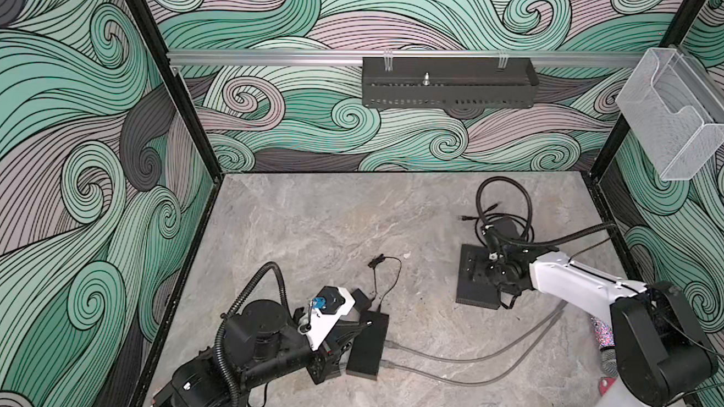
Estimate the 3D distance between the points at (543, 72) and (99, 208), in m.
1.062
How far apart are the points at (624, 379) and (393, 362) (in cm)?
47.8
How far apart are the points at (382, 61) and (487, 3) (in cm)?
27.1
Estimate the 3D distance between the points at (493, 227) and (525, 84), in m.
0.417
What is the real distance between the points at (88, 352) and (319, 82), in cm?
77.5
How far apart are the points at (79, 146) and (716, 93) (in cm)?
124.1
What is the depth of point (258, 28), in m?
0.945
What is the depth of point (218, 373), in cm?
50.0
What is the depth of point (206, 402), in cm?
46.7
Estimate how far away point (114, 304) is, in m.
0.826
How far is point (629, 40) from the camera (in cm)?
97.0
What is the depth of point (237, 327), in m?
0.486
